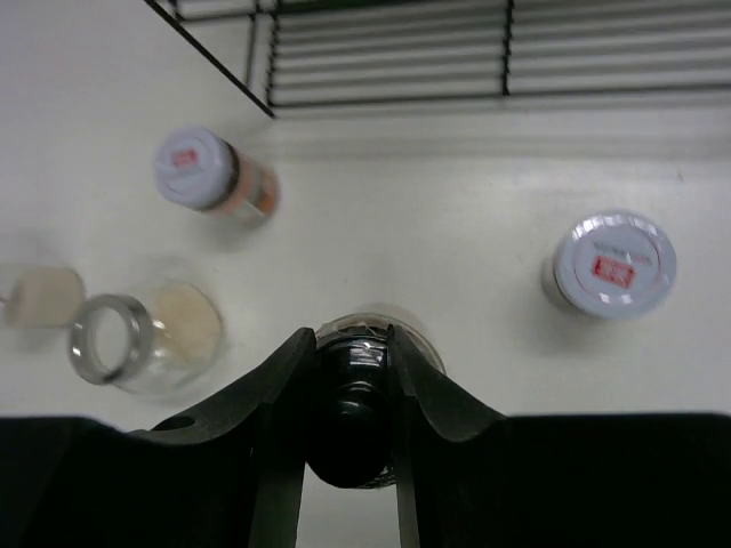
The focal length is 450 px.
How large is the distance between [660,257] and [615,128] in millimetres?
146

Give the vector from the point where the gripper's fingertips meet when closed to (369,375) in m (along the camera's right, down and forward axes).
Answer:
(0.006, 0.009, -0.018)

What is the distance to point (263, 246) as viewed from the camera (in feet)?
1.366

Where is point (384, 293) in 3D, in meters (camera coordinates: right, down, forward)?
(0.014, 0.014, 0.382)

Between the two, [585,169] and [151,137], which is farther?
[151,137]

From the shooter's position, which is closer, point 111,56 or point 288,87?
point 288,87

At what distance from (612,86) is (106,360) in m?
0.438

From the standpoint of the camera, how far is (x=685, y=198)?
326 millimetres

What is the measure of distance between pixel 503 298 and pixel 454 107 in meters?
0.164

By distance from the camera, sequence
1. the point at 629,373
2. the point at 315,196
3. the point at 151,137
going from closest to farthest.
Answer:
the point at 629,373, the point at 315,196, the point at 151,137

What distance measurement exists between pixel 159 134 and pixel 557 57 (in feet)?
1.247

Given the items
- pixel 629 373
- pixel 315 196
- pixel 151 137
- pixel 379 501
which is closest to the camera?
pixel 629 373

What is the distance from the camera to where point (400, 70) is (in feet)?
1.289

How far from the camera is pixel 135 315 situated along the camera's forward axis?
32.9 centimetres

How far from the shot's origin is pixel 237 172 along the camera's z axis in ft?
1.150

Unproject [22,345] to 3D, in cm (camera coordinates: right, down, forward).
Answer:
(-37.8, 7.4, 48.7)

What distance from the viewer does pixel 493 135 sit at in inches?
14.47

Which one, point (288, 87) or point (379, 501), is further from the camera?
point (288, 87)

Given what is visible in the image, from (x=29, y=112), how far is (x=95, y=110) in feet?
0.316

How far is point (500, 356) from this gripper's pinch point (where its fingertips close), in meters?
0.234

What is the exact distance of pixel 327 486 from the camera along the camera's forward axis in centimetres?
38.0

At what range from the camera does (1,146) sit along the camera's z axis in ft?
1.699

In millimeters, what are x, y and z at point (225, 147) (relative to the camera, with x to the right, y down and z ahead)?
(-107, -97, 338)

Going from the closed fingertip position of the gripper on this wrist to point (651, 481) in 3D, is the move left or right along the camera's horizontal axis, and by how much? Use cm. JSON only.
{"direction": "right", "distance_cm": 2.5}

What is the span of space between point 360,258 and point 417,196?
71 mm

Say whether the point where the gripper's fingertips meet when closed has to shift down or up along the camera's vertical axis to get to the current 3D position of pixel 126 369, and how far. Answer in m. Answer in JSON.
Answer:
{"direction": "down", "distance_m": 0.048}

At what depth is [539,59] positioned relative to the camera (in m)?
0.362
